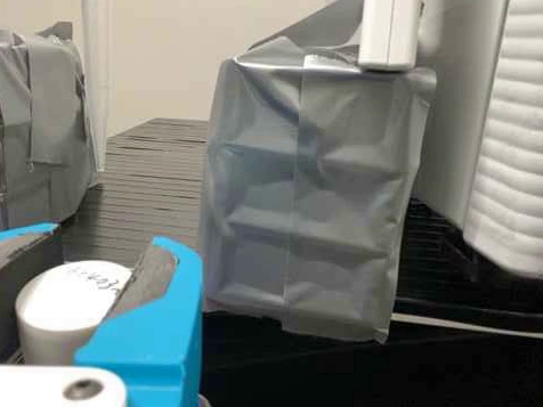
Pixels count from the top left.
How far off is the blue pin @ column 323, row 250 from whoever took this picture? can't see any blue pin
From the camera's point of view, which is nearer: the point at column 351, row 138 or the point at column 153, row 391? the point at column 153, row 391
What's the camera depth reading for the tape-wrapped block @ column 307, row 192? 210 mm
